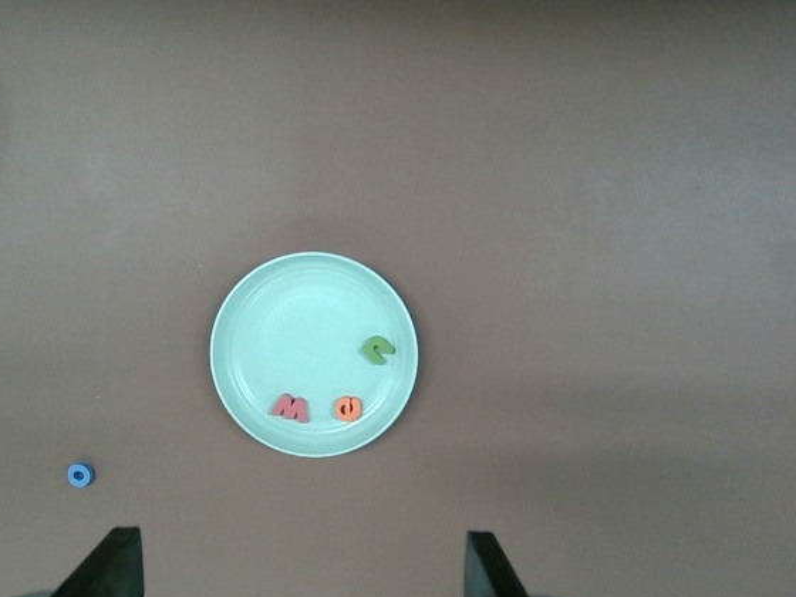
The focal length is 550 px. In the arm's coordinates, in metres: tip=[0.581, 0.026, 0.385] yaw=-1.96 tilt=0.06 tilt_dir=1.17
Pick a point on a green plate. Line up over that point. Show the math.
Green plate: at (292, 333)
Going straight down, the gripper lands at: (353, 359)
Gap right in the picture ≈ -0.060 m
Gap up in the picture ≈ 0.026 m
Picture right, in the arm's axes = (cos(yaw), sin(yaw)) = (cos(-1.96), sin(-1.96)) = (-0.379, -0.925)
Picture up, in the arm's axes = (-sin(yaw), cos(yaw)) = (0.925, -0.379)
Move = gap right × picture right + gap up × picture up = -0.060 × (-0.379, -0.925) + 0.026 × (0.925, -0.379) = (0.047, 0.046) m
Target = tip + move = (0.581, 0.026) + (0.047, 0.046) = (0.628, 0.072) m
Distance to move = √(0.047² + 0.046²) = 0.066 m
Lined up already (within 0.02 m)? 0.066 ≥ 0.02, so no
